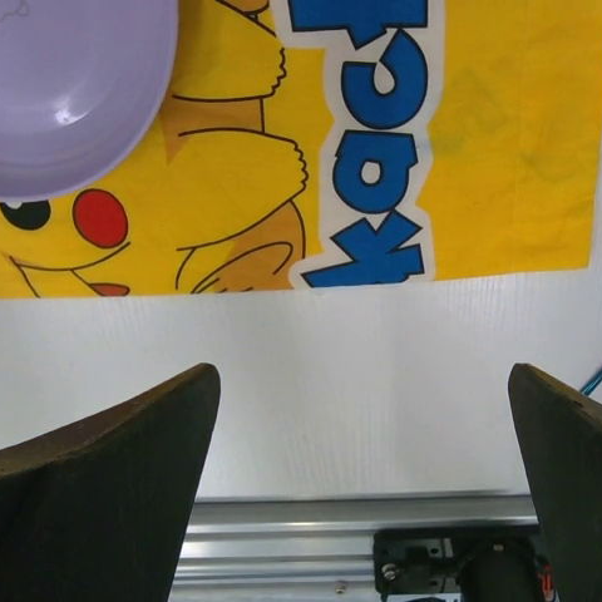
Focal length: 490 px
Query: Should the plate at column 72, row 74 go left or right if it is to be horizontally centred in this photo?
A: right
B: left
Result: A
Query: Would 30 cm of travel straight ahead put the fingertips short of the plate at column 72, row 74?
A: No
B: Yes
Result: A
